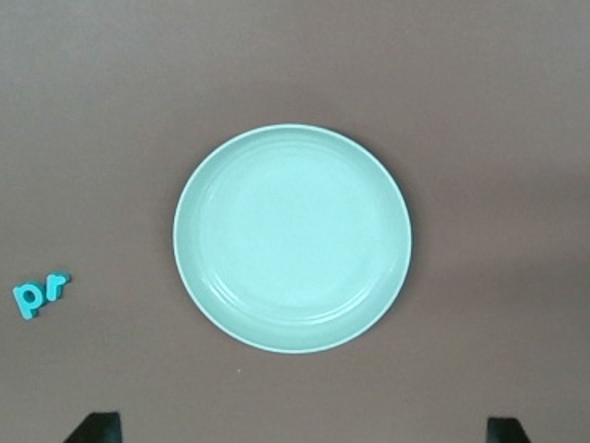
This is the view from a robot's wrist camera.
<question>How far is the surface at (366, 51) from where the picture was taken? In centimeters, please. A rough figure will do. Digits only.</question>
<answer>50</answer>
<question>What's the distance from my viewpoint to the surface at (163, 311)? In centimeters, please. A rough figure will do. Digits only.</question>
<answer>57</answer>
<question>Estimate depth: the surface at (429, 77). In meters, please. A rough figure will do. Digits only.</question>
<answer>0.50</answer>
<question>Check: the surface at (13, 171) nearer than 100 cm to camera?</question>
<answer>Yes.</answer>
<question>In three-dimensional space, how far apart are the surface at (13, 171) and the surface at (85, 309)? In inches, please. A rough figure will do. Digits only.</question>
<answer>5</answer>
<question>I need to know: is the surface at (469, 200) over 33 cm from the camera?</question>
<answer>Yes.</answer>
